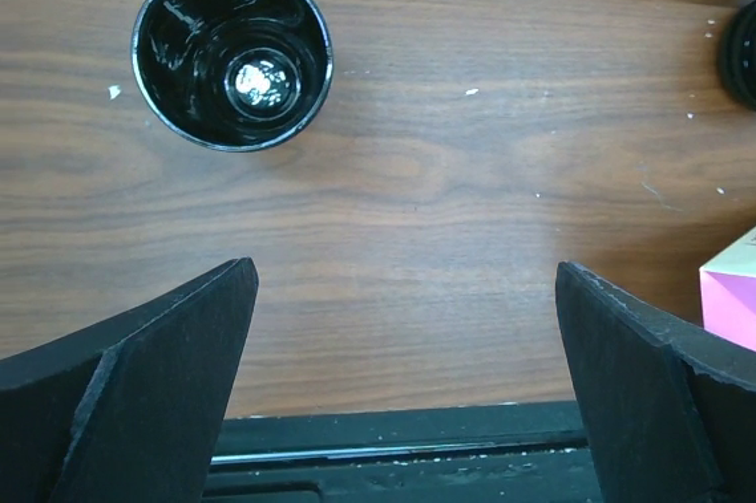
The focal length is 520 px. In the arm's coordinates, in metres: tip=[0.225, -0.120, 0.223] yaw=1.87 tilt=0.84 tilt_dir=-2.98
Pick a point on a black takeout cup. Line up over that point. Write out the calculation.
Black takeout cup: at (233, 53)
Spot straight below the gripper: (368, 218)
Error right in the picture ~ -0.084 m
Error up in the picture ~ 0.103 m
Picture right, in the arm's axes = (cos(yaw), sin(yaw)) = (cos(1.87), sin(1.87)) = (-0.295, 0.956)
Picture up, in the arm's axes = (-sin(yaw), cos(yaw)) = (-0.956, -0.295)
Move = error right * picture right + error up * picture up = -0.084 * (-0.295, 0.956) + 0.103 * (-0.956, -0.295) = (-0.074, -0.111) m
Target = tip + move = (0.225, -0.120) + (-0.074, -0.111) = (0.151, -0.231) m
Length of the move = sqrt((-0.074)**2 + (-0.111)**2) = 0.133 m
Already lined up (within 0.02 m)? 0.133 >= 0.02, so no
